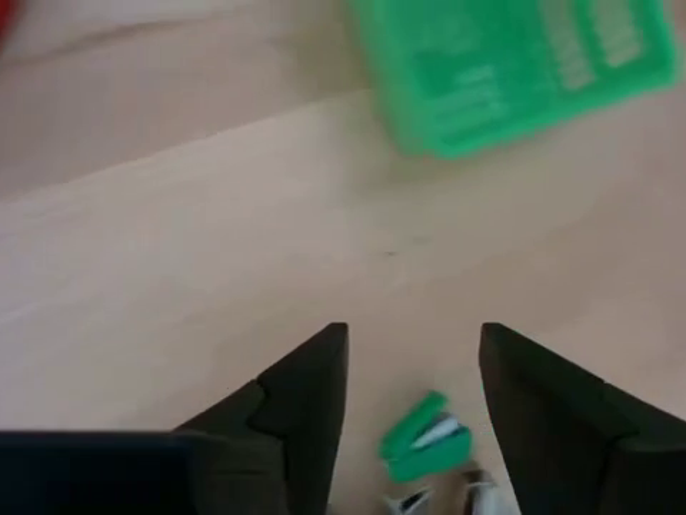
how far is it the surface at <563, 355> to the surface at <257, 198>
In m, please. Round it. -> 0.17 meters.
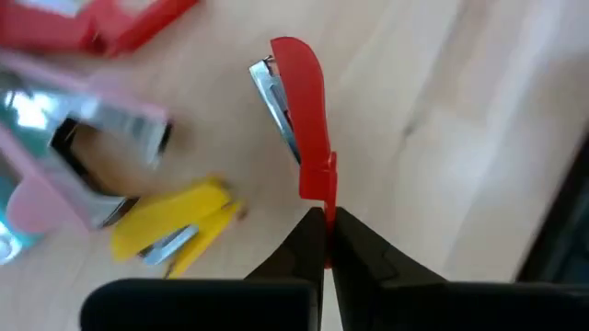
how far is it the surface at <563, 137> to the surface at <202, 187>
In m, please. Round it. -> 0.17 meters.
